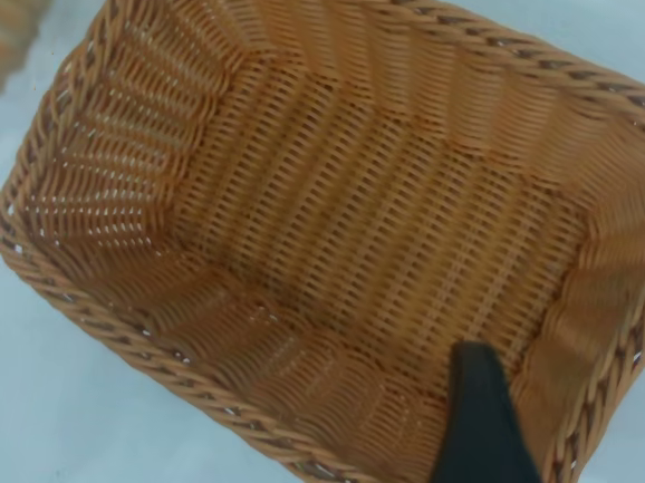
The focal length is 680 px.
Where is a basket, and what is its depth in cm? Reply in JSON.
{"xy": [298, 176], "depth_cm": 38.0}
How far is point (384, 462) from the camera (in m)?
0.293
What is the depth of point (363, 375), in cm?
34.6
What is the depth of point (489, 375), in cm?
11.0
